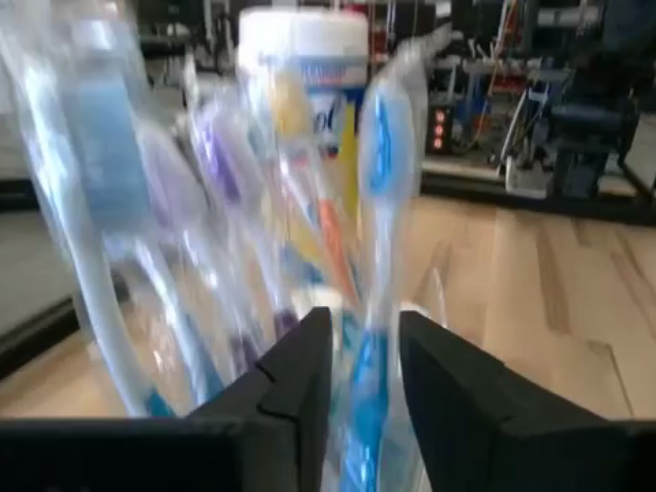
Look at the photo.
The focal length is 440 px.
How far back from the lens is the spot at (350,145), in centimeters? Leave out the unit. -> 36.9
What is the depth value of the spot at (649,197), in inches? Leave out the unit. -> 21.4
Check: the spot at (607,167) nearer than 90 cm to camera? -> yep
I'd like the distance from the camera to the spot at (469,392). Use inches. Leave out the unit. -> 2.6
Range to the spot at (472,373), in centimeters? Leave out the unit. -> 7.2
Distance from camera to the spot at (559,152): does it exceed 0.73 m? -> nope
